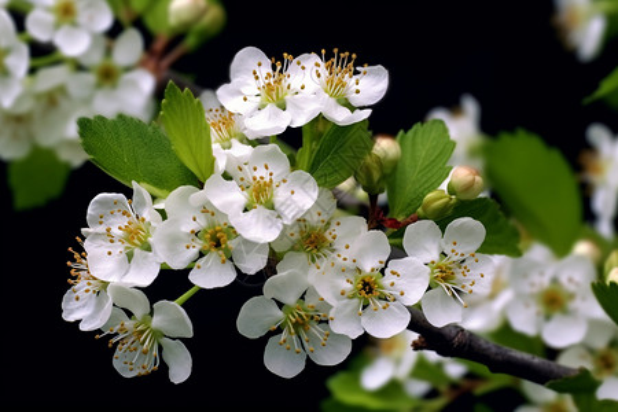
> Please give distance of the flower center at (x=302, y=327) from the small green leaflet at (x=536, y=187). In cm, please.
10.8 cm
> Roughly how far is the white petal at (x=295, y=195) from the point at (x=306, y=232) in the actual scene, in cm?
0.7 cm
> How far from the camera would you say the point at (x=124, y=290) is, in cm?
20.3 cm
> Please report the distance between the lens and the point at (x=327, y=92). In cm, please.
21.4 cm
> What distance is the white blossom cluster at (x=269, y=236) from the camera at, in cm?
19.9 cm
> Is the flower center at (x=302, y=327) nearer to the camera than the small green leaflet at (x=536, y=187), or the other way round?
the flower center
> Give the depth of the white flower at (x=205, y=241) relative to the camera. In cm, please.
20.4 cm
